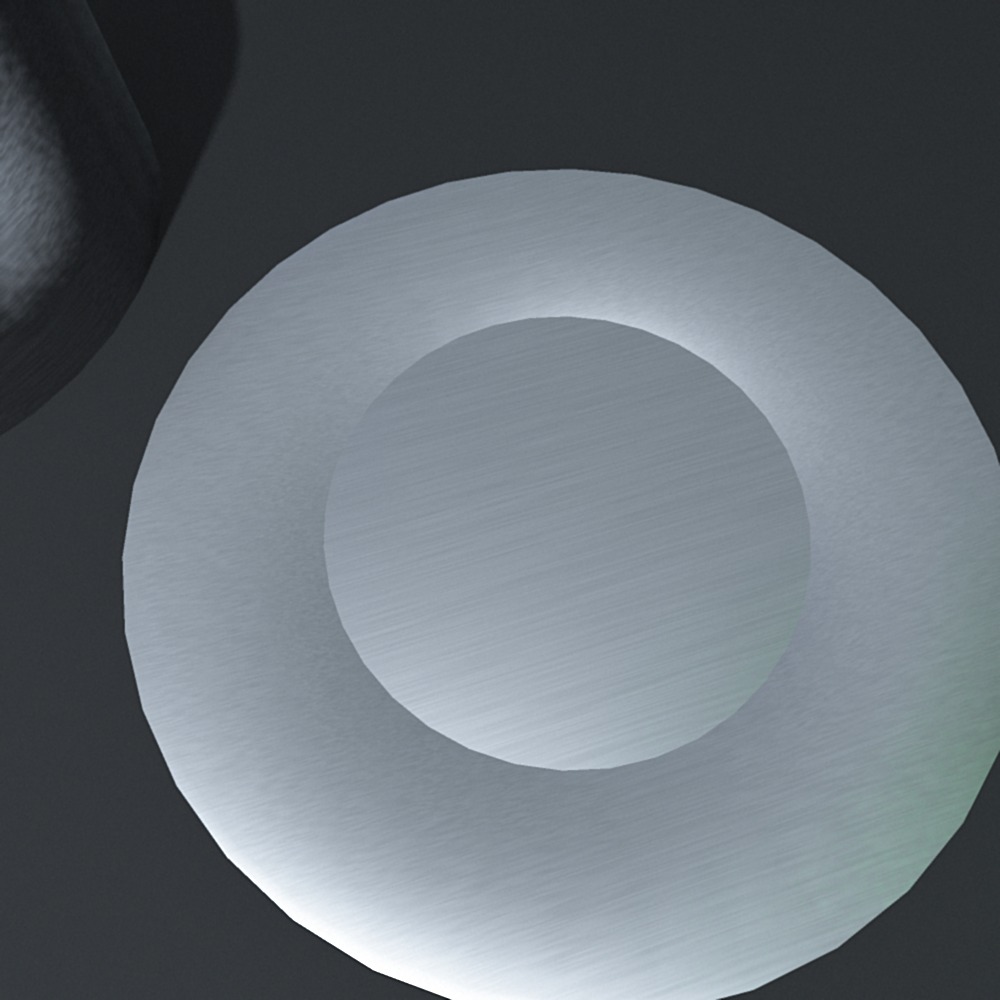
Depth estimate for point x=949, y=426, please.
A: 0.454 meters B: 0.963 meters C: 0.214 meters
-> C
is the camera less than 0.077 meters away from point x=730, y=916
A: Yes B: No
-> B
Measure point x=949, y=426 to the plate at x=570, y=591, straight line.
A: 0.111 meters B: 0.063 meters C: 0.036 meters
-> A
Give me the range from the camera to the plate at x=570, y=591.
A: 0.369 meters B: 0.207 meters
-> B
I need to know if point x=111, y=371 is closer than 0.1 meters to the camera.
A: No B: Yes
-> A
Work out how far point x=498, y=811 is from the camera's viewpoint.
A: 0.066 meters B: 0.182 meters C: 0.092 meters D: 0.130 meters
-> B
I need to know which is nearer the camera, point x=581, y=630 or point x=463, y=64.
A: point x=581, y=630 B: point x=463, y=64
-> A
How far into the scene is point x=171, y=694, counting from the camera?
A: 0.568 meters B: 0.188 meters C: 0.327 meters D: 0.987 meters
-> B
